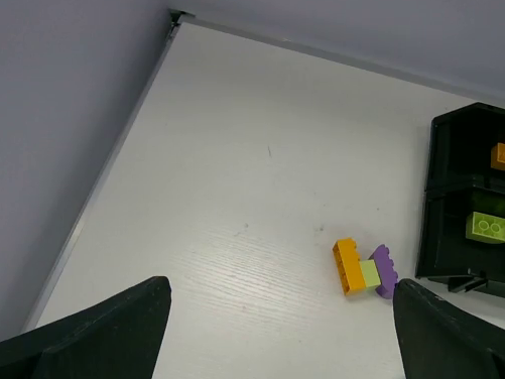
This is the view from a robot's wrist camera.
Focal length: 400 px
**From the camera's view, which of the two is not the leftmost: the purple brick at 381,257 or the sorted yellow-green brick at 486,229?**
the sorted yellow-green brick

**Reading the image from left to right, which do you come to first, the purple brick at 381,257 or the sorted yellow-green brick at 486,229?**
the purple brick

